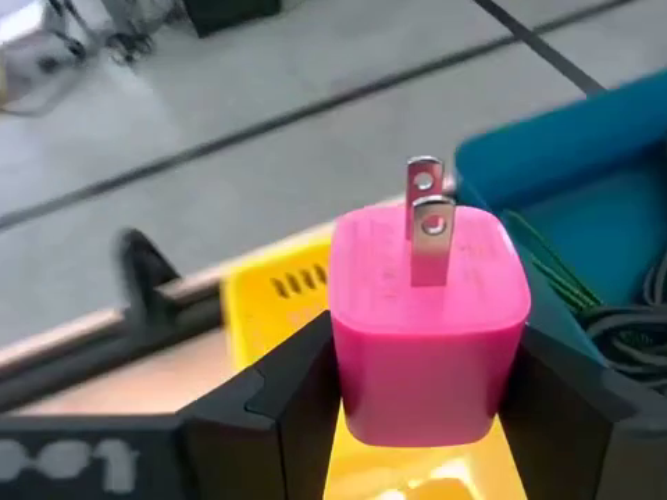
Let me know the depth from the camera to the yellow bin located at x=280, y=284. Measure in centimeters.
22 cm
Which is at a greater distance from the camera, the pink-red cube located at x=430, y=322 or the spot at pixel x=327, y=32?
the spot at pixel x=327, y=32
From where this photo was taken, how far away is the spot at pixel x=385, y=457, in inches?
8 in
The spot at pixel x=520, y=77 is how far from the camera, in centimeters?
170 cm
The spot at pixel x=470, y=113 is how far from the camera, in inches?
64 in
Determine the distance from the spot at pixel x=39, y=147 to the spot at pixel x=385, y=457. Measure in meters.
2.36 m
